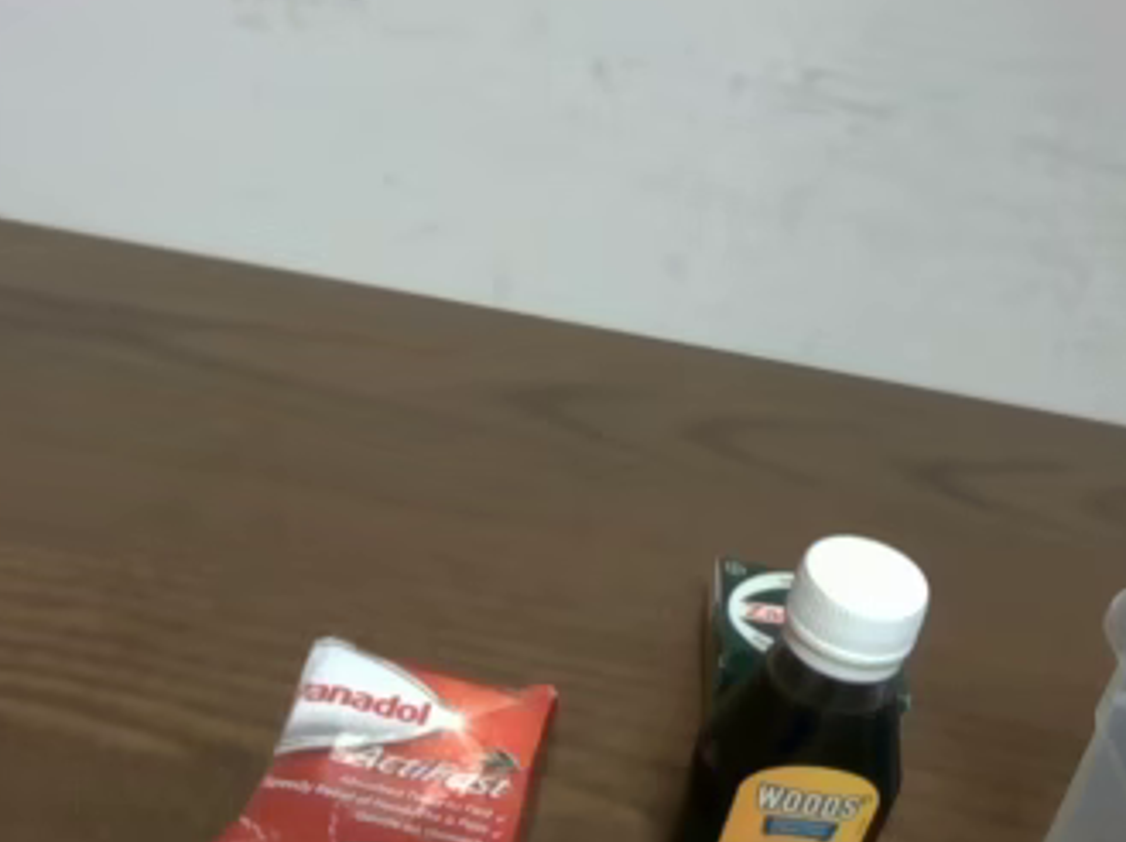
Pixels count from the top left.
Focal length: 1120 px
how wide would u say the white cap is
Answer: 2.9 centimeters
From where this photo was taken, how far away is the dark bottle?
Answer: 25.8 centimeters
